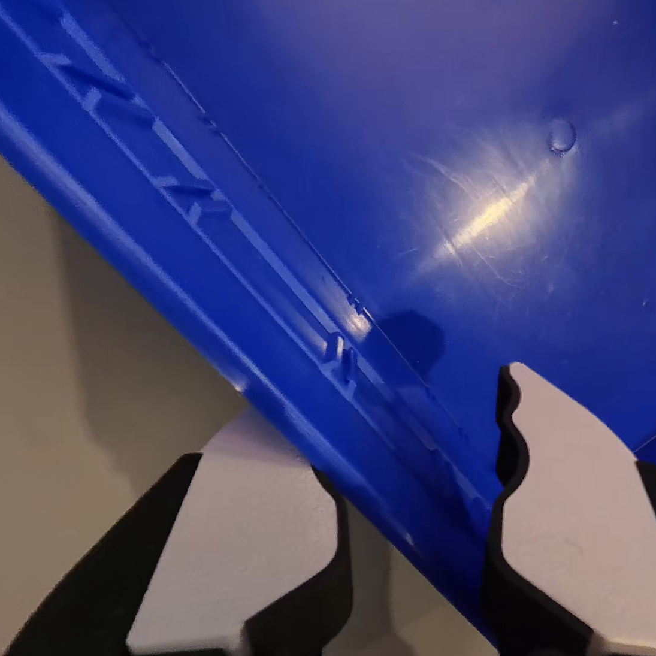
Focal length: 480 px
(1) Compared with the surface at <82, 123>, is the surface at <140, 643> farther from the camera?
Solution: No.
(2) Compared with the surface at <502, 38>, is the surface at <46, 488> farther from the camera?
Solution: Yes.
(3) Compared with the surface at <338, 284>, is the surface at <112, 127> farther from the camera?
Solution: No.
